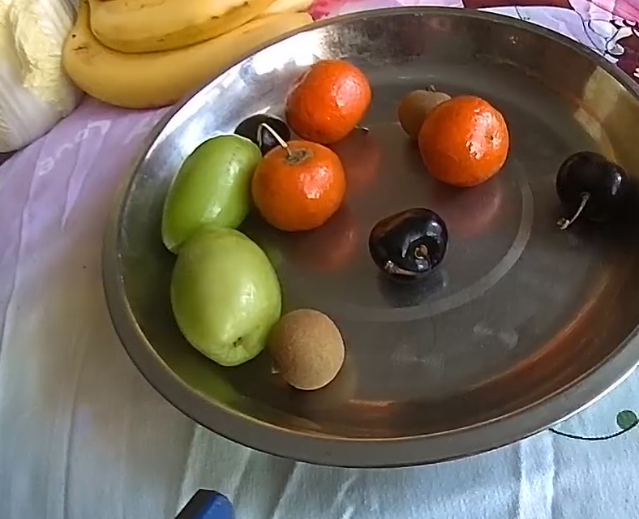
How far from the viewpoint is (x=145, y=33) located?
266 mm

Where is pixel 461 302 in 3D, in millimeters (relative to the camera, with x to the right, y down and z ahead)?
(49, 15, 169)

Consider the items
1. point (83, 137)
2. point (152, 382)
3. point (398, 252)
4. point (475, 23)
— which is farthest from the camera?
point (83, 137)

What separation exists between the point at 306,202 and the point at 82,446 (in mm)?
125

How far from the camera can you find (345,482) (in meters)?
0.137

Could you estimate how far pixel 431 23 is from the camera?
0.782 ft

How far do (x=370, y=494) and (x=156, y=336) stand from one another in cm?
8.7

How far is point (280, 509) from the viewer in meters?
0.136

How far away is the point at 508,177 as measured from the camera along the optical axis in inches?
7.85

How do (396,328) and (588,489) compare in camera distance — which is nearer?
(588,489)

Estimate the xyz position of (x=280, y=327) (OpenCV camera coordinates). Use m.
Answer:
(-0.012, 0.021, 0.157)

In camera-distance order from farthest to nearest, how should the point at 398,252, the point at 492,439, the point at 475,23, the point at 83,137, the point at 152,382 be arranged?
the point at 83,137
the point at 475,23
the point at 398,252
the point at 152,382
the point at 492,439

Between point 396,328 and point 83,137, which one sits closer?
point 396,328

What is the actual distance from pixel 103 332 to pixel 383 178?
0.445 feet

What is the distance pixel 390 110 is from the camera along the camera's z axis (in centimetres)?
24.0

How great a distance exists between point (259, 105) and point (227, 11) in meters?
0.076

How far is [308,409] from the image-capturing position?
0.496 feet

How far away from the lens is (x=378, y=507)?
0.130 m

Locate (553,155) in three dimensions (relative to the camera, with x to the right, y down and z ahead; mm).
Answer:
(100, -50, 201)

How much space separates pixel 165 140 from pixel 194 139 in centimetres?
1.5

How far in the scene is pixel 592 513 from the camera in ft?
0.370

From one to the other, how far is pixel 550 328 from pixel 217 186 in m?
0.134

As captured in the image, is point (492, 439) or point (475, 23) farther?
point (475, 23)
